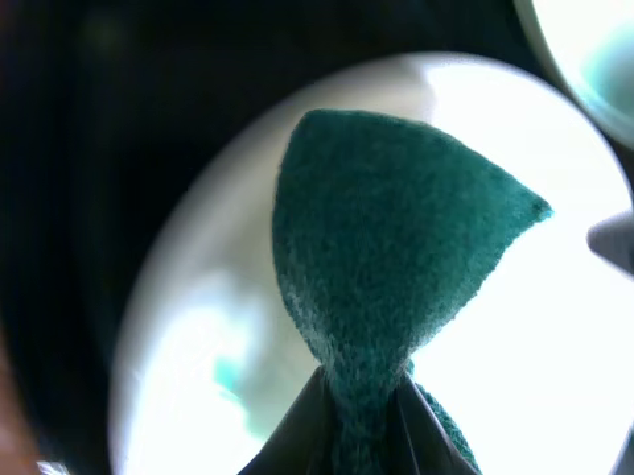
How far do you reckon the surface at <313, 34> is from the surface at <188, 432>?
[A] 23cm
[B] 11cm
B

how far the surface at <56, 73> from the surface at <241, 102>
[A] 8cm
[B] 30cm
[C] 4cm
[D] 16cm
C

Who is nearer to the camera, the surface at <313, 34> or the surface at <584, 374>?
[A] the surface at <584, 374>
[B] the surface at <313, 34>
B

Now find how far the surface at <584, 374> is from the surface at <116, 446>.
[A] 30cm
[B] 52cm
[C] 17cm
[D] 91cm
C

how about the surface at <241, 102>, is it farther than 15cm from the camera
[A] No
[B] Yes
A

